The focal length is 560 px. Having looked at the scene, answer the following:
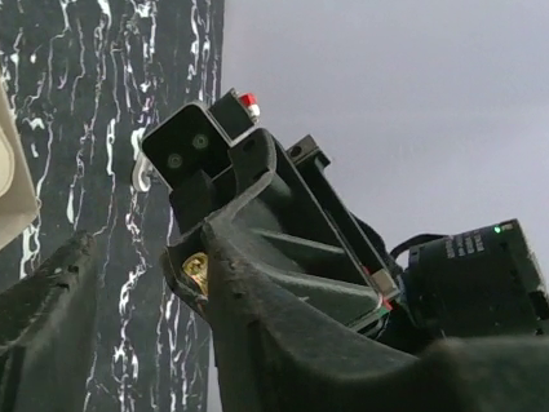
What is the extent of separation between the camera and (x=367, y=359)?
0.238ft

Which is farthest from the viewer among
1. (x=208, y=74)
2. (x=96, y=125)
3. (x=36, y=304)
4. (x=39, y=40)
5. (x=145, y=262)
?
(x=208, y=74)

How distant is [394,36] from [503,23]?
0.126m

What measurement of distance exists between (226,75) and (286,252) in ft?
2.152

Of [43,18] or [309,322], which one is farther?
[43,18]

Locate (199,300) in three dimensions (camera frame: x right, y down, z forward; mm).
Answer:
(-23, 28, 167)

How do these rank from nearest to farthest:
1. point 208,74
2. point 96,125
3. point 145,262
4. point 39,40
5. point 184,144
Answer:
point 184,144, point 39,40, point 96,125, point 145,262, point 208,74

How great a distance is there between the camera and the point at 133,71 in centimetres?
53.4

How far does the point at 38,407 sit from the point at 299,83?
754 millimetres

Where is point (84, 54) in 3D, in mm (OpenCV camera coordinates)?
(-160, -128, 448)

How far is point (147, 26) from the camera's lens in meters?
0.562

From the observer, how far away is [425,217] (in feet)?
2.468

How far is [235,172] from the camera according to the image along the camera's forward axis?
0.818 feet

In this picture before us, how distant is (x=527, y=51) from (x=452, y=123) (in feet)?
0.397

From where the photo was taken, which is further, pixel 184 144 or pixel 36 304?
pixel 184 144

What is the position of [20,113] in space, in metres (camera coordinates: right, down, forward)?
(-0.179, -0.066, 0.368)

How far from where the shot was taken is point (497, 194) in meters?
0.738

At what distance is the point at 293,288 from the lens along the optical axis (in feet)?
0.609

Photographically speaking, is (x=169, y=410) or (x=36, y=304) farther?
(x=169, y=410)

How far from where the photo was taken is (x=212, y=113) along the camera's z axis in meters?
0.300

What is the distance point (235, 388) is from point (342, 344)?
0.088ft

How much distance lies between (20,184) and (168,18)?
0.413 metres

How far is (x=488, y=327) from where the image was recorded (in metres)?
0.277
